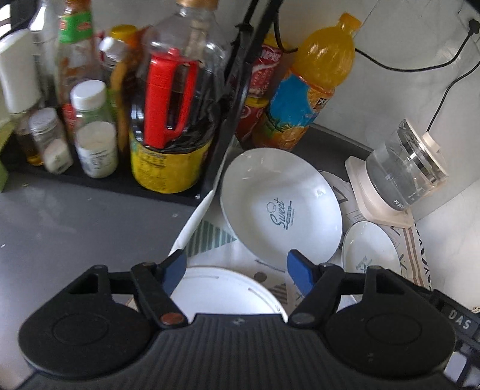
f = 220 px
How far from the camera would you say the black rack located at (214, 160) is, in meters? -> I'd estimate 0.220 meters.
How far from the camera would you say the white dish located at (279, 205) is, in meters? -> I'd estimate 0.345 meters.
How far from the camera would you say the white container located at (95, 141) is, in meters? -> I'd estimate 0.220 meters.
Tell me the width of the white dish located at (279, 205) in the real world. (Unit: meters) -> Roughly 0.198 meters.
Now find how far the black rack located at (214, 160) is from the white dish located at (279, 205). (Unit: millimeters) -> 160 millimeters or so.
